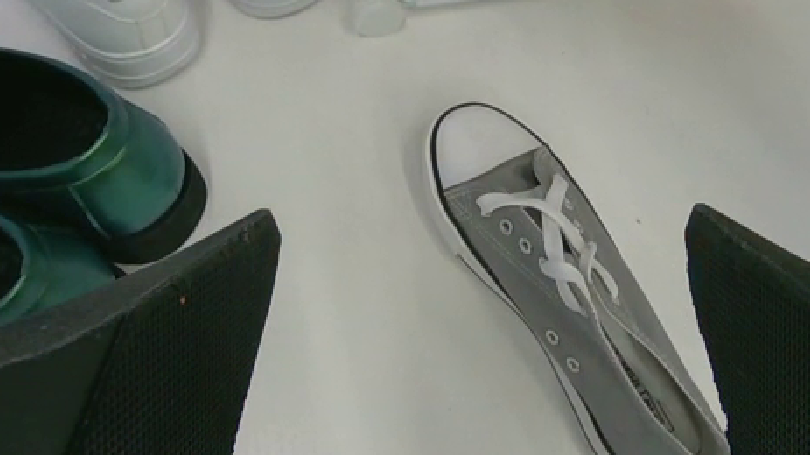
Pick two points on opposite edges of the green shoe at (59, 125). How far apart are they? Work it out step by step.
Actual span ≈ 7.2 cm
Endpoints: (28, 209), (80, 72)
Span in pixels = √((80 − 28)² + (209 − 72)²) = 147 px
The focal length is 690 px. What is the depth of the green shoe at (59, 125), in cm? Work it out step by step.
Distance from the camera = focal length × actual span / span in pixels = 690 × 7.2 / 147 = 33.8 cm
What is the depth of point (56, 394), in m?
0.073
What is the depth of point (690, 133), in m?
0.489
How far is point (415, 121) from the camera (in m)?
0.466
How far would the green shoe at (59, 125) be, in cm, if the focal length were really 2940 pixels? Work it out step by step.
Distance from the camera = focal length × actual span / span in pixels = 2940 × 7.2 / 147 = 144.0 cm
